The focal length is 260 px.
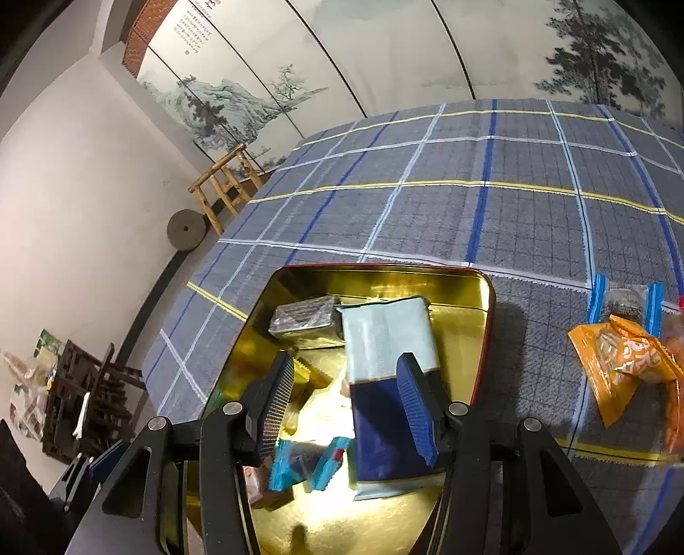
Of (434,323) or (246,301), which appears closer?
(434,323)

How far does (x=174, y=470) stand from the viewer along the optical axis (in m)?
0.049

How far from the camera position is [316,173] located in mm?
447

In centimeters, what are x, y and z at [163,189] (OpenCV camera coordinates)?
(-200.5, -101.5, 236.2)

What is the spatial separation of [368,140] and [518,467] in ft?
1.612

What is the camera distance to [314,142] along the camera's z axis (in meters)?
0.594

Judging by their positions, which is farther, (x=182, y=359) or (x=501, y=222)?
(x=182, y=359)

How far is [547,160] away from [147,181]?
10.593 ft

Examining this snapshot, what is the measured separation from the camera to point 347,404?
17.1 centimetres

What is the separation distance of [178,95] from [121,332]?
253.0 centimetres

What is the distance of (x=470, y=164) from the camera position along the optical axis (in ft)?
0.860

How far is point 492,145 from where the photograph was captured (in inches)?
10.39

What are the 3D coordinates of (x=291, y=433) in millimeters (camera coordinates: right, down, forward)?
(-40, 121, 178)

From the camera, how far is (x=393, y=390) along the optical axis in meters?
0.133

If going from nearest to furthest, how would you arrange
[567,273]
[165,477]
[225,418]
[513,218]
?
[165,477] → [225,418] → [567,273] → [513,218]

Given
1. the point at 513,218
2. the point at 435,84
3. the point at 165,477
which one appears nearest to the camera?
the point at 165,477

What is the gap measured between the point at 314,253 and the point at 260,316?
113mm

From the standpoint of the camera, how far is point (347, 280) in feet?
0.647

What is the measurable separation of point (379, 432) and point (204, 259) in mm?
485

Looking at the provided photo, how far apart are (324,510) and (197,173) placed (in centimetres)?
332.4

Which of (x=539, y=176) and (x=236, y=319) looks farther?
(x=236, y=319)

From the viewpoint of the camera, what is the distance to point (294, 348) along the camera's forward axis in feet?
0.723

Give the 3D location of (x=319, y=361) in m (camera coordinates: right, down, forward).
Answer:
(-0.019, 0.068, 0.207)
